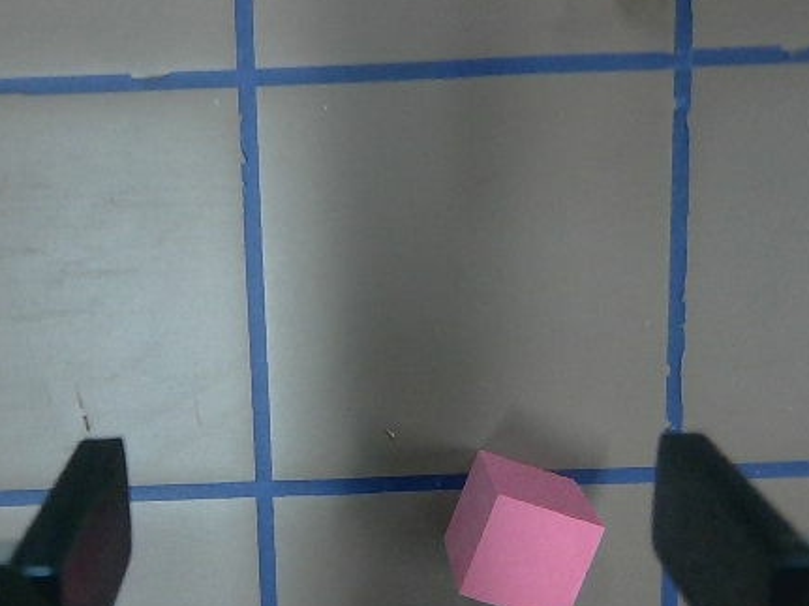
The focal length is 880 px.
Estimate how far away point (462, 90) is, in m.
0.481
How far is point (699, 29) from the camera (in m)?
0.476
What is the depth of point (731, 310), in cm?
49.8
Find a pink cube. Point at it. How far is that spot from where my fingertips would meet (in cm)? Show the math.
Where the fingertips would meet: at (389, 451), depth: about 15.9 cm
Pink cube: at (526, 531), depth: about 45.2 cm
Forward = object depth - fingertip depth = 45.2 - 15.9 = 29.3 cm
Right of the fingertips: about 9.1 cm
Down from the fingertips: about 11.2 cm
Total distance = sqrt(forward^2 + right^2 + down^2) = sqrt(29.3^2 + 9.1^2 + 11.2^2) = 32.7 cm
